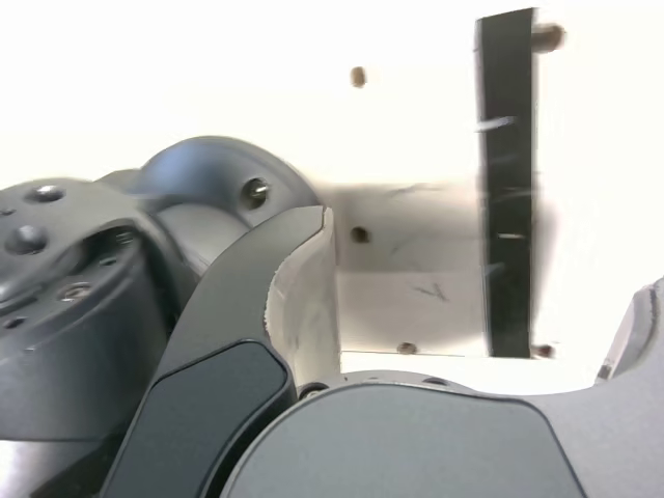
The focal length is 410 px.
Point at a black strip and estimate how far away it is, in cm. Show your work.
Location: (505, 186)
Opposite edges: (483, 183), (533, 183)
Size in the image = 533 − 483 = 50 px
Physical size ≈ 1.8 cm
Depth = focal length × physical size ÷ size in the image = 410 × 1.8 ÷ 50 = 14.8 cm
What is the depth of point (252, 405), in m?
0.063
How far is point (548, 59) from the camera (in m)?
0.134
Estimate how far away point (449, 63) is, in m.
0.142
